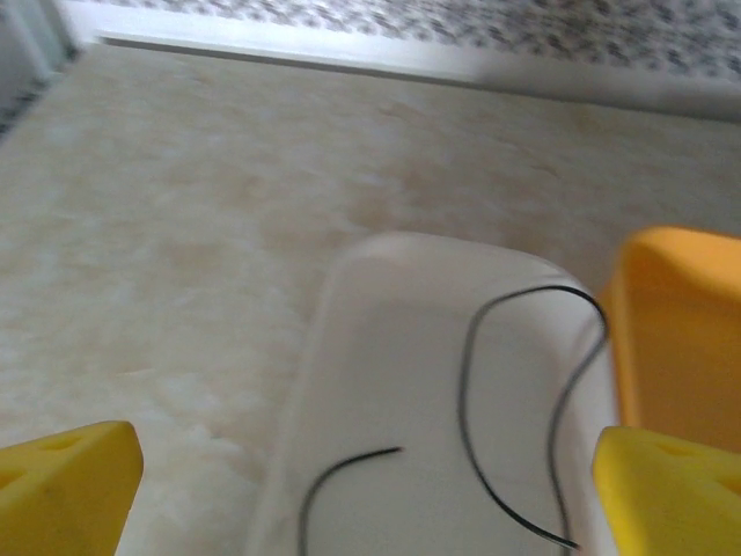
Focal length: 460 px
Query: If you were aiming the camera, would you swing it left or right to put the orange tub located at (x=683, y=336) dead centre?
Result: Right.
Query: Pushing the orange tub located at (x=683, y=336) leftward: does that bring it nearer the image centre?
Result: Yes.
